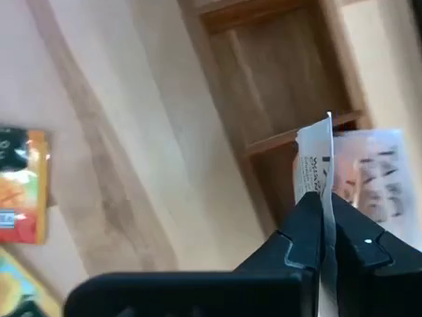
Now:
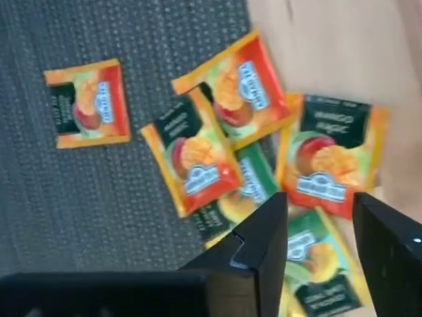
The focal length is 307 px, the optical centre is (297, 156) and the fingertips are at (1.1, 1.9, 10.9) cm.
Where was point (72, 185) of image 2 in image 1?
out of view
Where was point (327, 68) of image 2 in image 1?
out of view
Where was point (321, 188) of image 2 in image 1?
out of view
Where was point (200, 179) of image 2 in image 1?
out of view
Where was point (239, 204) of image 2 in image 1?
out of view
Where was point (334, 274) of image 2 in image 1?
[19, 302]
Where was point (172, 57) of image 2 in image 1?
out of view
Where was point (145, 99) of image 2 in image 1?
out of view
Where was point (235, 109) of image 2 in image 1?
out of view
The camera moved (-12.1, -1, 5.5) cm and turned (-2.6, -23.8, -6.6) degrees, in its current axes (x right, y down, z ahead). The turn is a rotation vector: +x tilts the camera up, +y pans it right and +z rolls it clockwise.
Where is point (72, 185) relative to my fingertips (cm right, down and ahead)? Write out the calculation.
Same point in image 1: out of view, so can't triangulate
Depth ≈ 27.3 cm
Right of the camera ≈ -20.3 cm
Down from the camera ≈ 2.6 cm
From the fingertips = (right, down, depth) - fingertips = (-20.3, 2.6, 27.3) - (1.1, 1.9, 10.9) = (-21.4, 0.7, 16.4) cm
Would closing now pinch that exact spot? no
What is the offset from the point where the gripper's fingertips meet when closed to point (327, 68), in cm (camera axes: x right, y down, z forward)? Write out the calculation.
Same point in image 1: out of view, so can't triangulate
Depth ≈ 19.4 cm
Right of the camera = (x - centre x) × depth / focal length = (327 - 297) × 19.4 / 307 = 1.9 cm
Down from the camera = (y - centre y) × depth / focal length = (68 - 156) × 19.4 / 307 = -5.6 cm
From the fingertips = (right, down, depth) - fingertips = (1.9, -5.6, 19.4) - (1.1, 1.9, 10.9) = (0.8, -7.5, 8.5) cm
Would closing now pinch that exact spot? no
